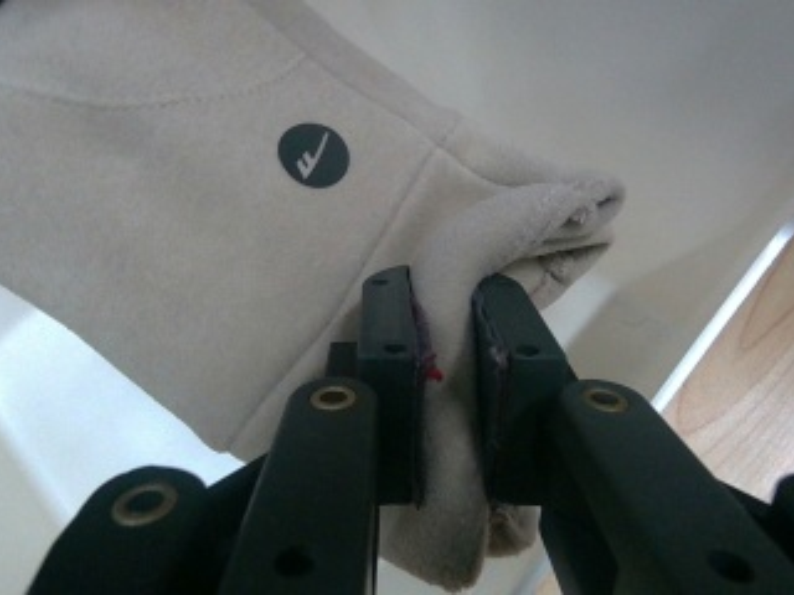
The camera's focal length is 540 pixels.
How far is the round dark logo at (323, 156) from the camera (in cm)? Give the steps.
Real size ≈ 1.8 cm
Endpoints: (279, 156), (348, 156)
Size in the image = 348 − 279 = 69 px
Depth = focal length × real size / size in the image = 540 × 1.8 / 69 = 14.1 cm
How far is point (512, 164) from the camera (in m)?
0.13
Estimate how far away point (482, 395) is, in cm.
8.7
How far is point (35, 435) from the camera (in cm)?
21.6
